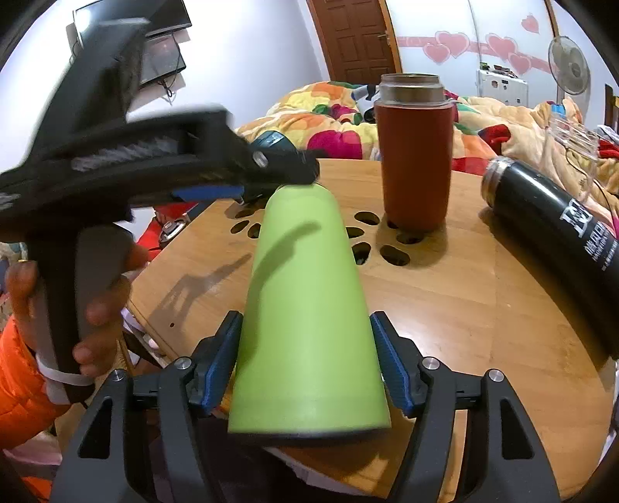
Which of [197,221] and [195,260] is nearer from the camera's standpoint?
[195,260]

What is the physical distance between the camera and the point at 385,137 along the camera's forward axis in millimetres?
151

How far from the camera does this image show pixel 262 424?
0.061 meters

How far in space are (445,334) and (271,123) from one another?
2.161 ft

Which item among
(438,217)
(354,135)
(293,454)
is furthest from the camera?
(354,135)

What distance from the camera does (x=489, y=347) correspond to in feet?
0.359

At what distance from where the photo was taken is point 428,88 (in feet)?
0.360

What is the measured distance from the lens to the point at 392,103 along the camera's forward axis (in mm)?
128

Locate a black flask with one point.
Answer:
(561, 236)

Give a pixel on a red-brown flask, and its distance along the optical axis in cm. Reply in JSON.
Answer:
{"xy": [416, 154], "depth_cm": 14.2}

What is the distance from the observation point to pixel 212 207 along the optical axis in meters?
0.331

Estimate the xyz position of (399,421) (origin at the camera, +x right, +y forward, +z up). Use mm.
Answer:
(51, 99, -89)

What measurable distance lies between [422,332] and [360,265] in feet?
0.241

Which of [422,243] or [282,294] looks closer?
[282,294]

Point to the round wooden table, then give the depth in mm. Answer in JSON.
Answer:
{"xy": [483, 294], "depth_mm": 135}

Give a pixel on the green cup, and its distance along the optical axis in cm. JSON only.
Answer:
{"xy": [305, 309], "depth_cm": 9.1}

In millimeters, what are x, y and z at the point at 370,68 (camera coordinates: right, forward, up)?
(744, 1991, 2112)

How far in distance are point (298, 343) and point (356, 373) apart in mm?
23

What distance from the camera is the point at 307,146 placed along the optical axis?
527 millimetres

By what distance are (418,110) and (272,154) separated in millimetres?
103

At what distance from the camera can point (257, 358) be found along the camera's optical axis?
3.23 inches
